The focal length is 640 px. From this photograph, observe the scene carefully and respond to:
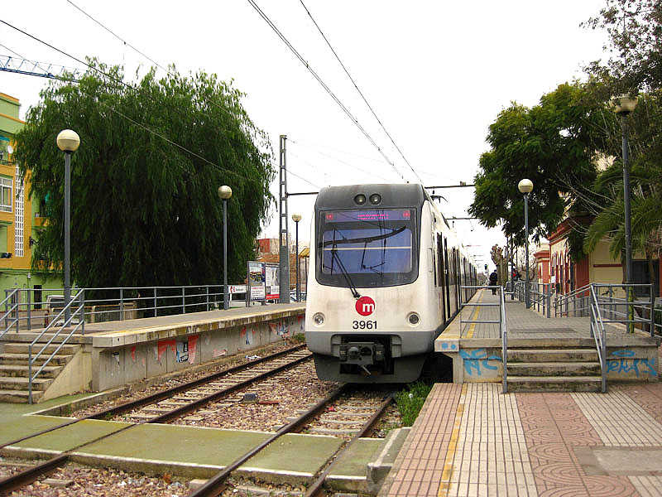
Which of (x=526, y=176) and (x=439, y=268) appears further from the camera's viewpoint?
(x=526, y=176)

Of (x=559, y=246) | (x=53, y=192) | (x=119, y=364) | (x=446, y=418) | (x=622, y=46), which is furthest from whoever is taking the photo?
(x=559, y=246)

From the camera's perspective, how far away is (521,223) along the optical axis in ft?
94.8

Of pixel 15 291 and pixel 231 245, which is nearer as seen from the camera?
pixel 15 291

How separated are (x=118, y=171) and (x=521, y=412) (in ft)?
63.4

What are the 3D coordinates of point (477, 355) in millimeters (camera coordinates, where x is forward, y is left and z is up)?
(10492, -2392, -1745)

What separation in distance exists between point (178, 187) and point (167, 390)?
14.2m

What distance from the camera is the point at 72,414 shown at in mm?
10062

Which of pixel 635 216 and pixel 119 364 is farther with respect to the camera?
pixel 635 216

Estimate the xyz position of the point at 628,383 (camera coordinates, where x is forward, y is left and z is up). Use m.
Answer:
(10.01, -4.62, -2.09)

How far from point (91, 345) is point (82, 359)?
0.97 feet

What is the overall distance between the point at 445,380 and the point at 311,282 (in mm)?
3853

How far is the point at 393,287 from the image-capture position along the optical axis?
10.8 meters

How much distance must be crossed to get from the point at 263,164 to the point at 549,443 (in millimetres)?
23746

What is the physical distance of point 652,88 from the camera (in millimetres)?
10102

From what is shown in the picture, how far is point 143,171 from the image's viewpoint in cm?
2383

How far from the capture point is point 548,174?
27.9 metres

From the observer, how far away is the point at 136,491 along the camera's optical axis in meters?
6.55

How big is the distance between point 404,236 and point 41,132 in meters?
17.8

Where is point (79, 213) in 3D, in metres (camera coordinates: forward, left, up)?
(24.16, 9.45, 1.32)

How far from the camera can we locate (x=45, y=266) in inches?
1021

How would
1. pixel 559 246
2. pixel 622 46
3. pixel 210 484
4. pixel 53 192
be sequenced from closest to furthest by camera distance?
1. pixel 210 484
2. pixel 622 46
3. pixel 53 192
4. pixel 559 246

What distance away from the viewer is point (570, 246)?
28.2 meters
